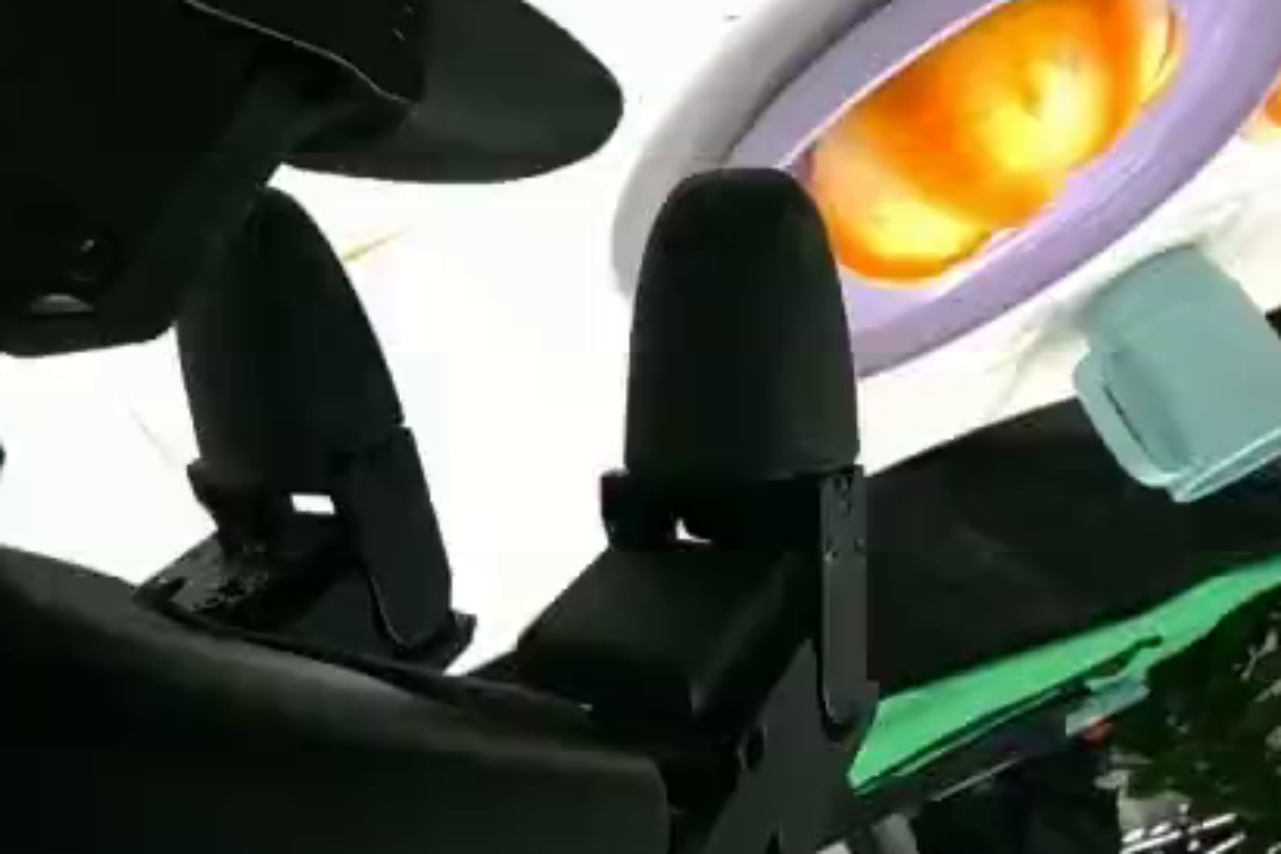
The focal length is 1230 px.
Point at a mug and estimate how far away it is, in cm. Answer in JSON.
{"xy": [1198, 372], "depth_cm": 51.6}
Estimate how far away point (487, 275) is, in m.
0.302
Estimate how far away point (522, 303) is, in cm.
32.2
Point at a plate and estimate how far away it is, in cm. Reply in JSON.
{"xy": [1238, 51], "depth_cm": 34.4}
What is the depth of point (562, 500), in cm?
46.7
